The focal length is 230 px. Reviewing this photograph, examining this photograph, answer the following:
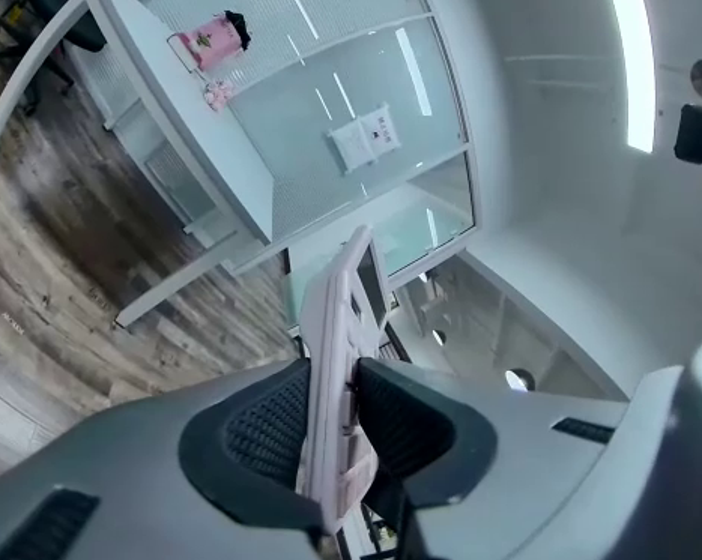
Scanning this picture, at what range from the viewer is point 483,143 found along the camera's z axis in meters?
1.79

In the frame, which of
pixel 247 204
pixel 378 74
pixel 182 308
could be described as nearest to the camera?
pixel 247 204

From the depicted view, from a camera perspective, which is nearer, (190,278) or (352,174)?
(190,278)

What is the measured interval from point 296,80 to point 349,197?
946mm

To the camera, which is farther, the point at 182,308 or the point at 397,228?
the point at 397,228

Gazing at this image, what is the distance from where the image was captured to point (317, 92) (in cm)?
120.2

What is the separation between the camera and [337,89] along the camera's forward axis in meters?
1.23

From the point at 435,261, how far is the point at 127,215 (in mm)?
2705

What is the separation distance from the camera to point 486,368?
546.4 cm

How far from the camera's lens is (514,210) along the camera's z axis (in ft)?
8.11

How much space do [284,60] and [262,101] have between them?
30.5 cm

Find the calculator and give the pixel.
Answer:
[335,365]

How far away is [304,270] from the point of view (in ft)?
9.71

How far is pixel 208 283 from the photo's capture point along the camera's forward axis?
143.8 cm

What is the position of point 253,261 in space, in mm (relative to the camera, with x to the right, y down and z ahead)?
(-817, -141, 1795)

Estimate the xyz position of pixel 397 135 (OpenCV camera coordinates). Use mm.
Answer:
(382, -1112, 1549)

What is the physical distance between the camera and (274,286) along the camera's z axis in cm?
263.3

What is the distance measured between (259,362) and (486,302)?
4541 millimetres
